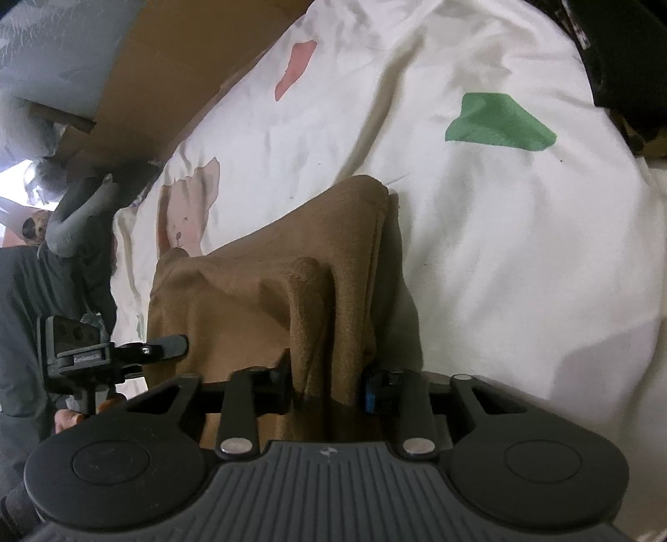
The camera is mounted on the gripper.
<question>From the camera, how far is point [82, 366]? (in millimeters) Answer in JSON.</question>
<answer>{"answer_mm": 194}</answer>
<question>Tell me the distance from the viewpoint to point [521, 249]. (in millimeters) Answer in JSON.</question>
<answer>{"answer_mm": 104}</answer>
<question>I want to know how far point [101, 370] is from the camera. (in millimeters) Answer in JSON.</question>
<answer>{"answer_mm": 205}</answer>
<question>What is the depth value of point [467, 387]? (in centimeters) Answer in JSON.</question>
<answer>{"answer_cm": 7.9}</answer>
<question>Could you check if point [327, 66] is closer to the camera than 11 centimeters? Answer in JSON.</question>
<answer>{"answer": false}</answer>
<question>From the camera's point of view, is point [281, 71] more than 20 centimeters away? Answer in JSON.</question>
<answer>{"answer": true}</answer>
